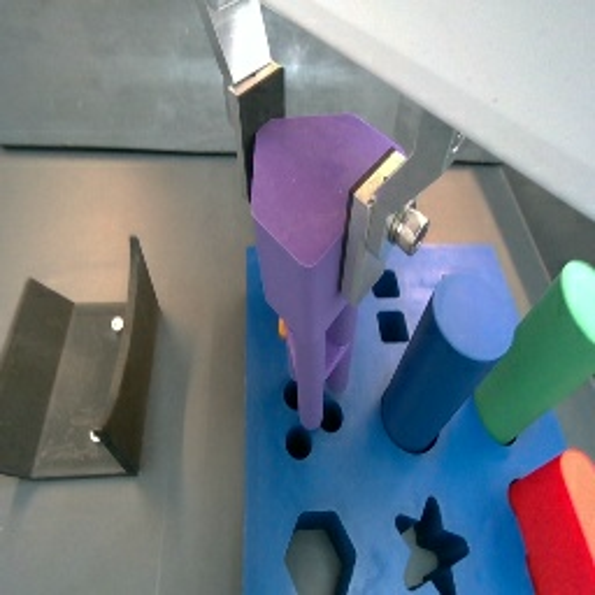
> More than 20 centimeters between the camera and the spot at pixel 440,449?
Yes.
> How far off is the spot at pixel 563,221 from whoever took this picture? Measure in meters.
Roughly 0.381 meters from the viewpoint.
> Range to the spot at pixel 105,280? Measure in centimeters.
35.9 centimeters from the camera.
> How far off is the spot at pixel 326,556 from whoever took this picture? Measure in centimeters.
Roughly 26.1 centimeters.
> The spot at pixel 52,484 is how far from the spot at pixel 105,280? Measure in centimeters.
Somewhere around 14.7 centimeters.
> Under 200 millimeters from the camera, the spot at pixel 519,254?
No.
